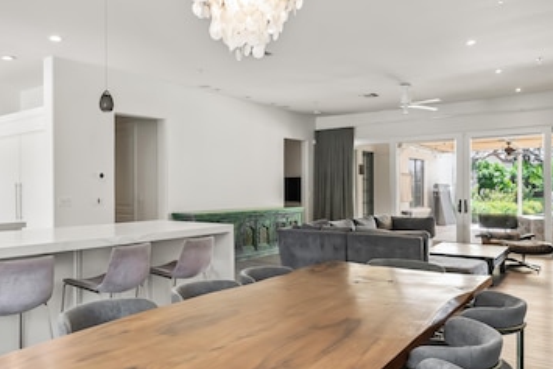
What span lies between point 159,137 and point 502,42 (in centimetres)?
450

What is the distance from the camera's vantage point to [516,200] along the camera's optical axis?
30.9ft

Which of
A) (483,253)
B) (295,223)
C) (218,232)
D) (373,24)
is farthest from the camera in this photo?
(295,223)

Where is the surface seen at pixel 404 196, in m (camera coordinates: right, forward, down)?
(2.59, 10.65, 0.27)

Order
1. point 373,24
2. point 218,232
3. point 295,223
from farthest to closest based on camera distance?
point 295,223 → point 373,24 → point 218,232

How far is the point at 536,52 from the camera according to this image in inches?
252

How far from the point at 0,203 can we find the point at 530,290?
671 cm

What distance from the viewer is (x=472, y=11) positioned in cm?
486

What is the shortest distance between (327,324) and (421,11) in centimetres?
384

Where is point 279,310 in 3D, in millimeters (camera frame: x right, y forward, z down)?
(3, 1945, 508)

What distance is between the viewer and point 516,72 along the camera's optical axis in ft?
24.4

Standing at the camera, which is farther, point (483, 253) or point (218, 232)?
point (483, 253)

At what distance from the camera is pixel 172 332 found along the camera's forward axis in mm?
1607

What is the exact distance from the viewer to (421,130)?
10211mm

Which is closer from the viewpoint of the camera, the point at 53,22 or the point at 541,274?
the point at 53,22

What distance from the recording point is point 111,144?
6079 millimetres

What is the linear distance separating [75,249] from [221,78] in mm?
4602

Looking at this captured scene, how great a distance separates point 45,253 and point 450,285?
7.23 feet

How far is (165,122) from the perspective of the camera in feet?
23.2

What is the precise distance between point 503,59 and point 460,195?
3603 millimetres

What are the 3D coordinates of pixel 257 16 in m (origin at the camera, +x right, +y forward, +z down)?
(-0.09, 1.95, -0.67)

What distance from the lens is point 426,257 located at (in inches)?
209

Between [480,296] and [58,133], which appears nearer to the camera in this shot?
[480,296]
